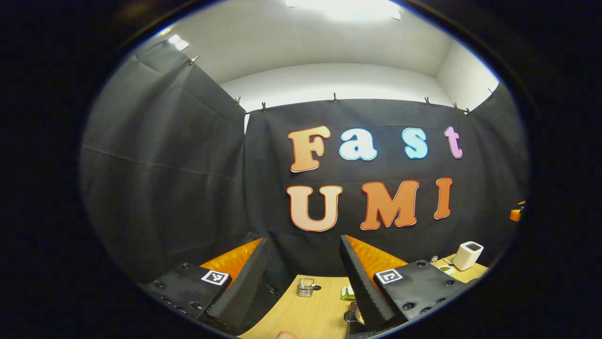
* **the spot at 376,157 range from camera:** 78.3 centimetres.
* **the spot at 388,126 range from camera:** 79.9 centimetres.
* **the spot at 301,95 depth beyond the spot at 300,182:** 91.1 centimetres.
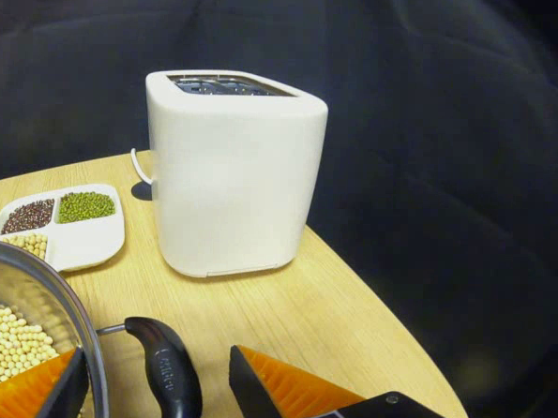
* **the spot at 210,220 range from camera:** 19.1 centimetres.
* **the spot at 29,260 range from camera:** 12.5 centimetres.
* **the spot at 400,125 depth beyond the spot at 82,9:** 23.0 centimetres.
